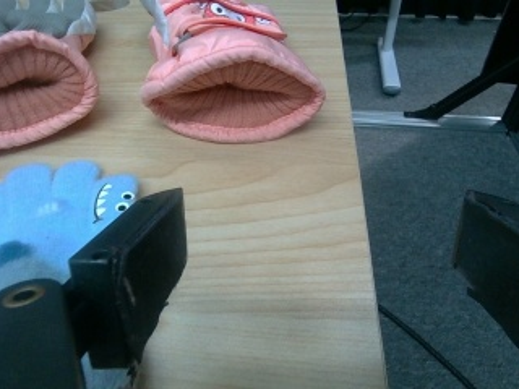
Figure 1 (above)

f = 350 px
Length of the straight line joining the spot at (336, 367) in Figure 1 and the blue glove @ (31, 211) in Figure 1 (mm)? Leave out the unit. 145
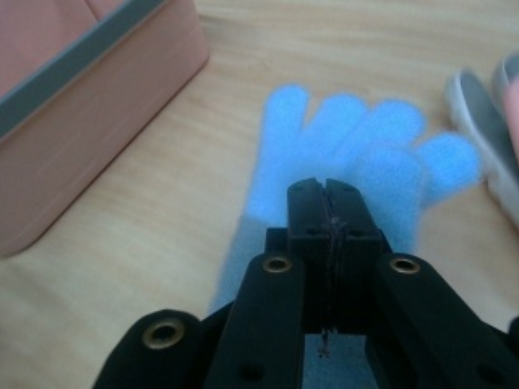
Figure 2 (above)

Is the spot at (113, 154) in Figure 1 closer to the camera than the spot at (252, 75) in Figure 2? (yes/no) Yes
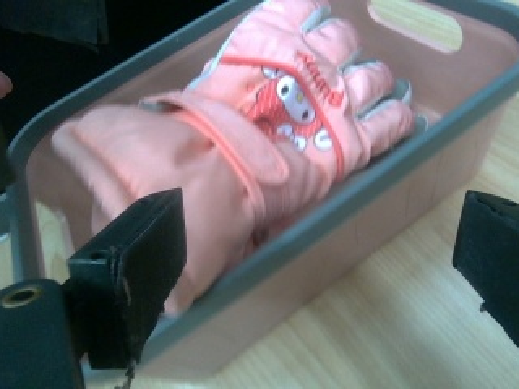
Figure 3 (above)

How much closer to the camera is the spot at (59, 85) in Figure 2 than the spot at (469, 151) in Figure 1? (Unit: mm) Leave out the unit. 904
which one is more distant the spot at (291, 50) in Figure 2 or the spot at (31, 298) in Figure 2 spot at (291, 50) in Figure 2
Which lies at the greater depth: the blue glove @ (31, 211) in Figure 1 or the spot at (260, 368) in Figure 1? blue glove @ (31, 211) in Figure 1
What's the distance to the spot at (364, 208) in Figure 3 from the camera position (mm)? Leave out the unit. 155
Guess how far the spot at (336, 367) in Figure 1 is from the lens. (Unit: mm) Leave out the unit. 114
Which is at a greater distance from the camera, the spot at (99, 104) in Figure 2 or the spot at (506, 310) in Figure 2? spot at (99, 104) in Figure 2
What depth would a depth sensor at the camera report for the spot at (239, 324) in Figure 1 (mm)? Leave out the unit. 127
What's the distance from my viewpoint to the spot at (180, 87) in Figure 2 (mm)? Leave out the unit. 316
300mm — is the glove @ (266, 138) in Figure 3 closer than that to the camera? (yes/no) Yes
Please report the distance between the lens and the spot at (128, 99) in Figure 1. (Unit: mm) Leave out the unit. 244
